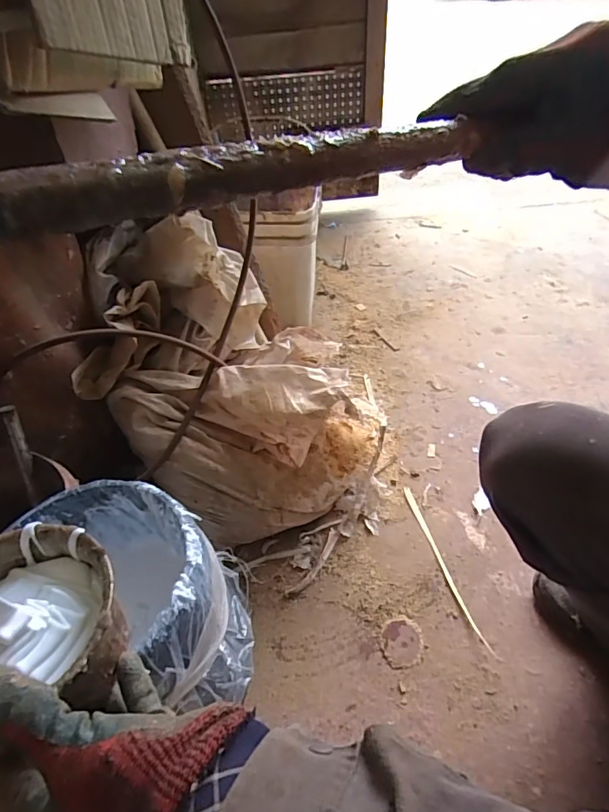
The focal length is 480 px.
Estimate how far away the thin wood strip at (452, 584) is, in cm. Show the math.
Endpoints: (403, 487), (490, 654)
Physical size ≈ 30.5 cm
Size in the image = √((490 − 403)² + (654 − 487)²) = 188 px
Depth = focal length × physical size ÷ size in the image = 480 × 30.5 ÷ 188 = 77.9 cm
